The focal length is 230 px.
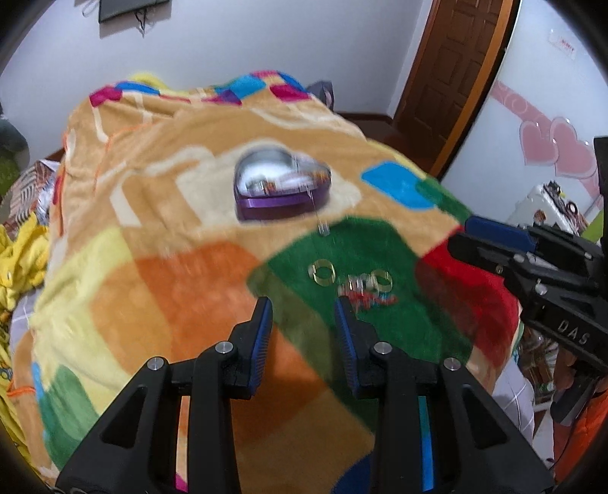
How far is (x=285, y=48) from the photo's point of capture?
1.079 m

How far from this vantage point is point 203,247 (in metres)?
0.182

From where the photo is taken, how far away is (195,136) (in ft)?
0.886

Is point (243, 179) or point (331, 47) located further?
point (331, 47)

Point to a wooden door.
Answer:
(452, 72)

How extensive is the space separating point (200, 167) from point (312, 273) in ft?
0.632

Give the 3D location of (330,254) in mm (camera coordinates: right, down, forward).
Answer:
(22, 8, 200)

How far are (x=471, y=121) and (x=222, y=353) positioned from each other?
129.2cm

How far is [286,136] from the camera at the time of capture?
1.033ft

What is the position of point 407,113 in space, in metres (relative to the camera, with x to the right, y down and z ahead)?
(0.930, -1.197, 1.727)

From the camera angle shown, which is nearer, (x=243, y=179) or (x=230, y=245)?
(x=230, y=245)

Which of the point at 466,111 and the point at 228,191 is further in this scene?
the point at 466,111

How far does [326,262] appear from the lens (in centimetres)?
19.4

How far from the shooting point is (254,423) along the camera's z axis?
96 mm

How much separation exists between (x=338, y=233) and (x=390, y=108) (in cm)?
225.7

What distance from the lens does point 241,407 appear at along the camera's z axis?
10.0cm

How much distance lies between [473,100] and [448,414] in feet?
4.076

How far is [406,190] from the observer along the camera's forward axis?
11.02 inches
